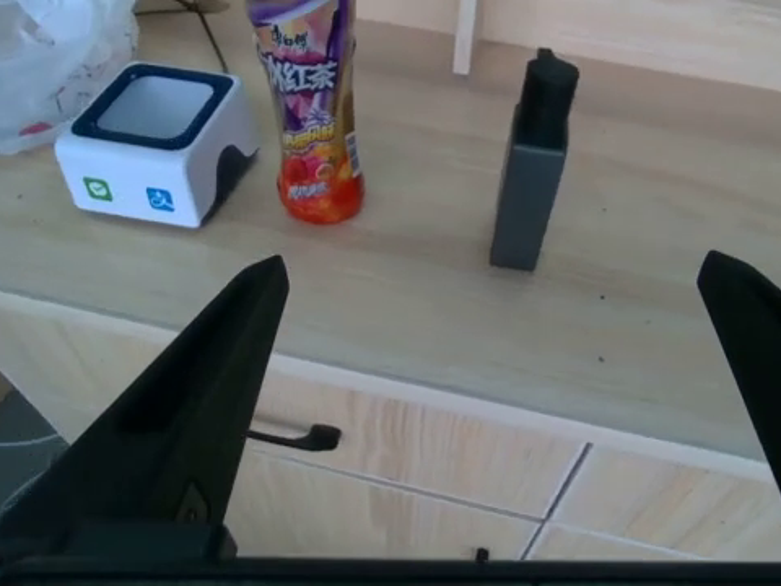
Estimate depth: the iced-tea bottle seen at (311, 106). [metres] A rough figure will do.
Roughly 0.33 m.
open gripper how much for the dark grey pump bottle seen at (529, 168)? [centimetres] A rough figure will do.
Roughly 3 cm.
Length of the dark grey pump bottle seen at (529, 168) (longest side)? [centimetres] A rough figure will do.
Roughly 14 cm.
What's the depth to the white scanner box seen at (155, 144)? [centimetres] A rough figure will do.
Roughly 36 cm.
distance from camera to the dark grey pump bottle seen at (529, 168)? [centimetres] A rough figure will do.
Roughly 32 cm.
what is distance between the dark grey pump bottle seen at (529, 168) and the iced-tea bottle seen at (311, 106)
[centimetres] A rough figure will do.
Roughly 14 cm.
